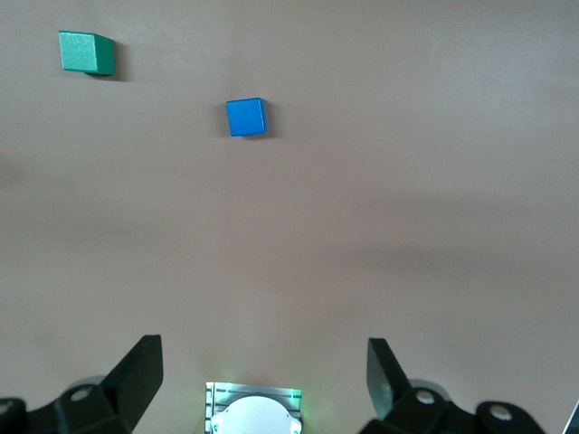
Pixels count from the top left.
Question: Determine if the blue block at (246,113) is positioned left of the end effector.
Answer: Yes.

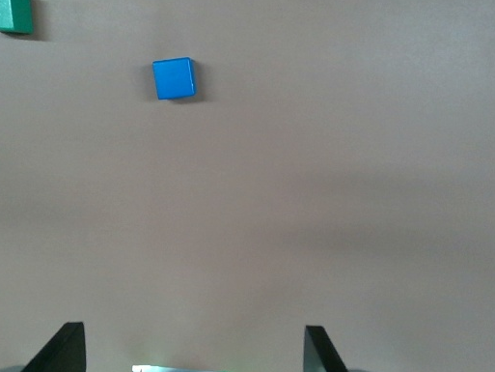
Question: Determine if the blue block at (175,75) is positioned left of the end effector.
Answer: Yes.

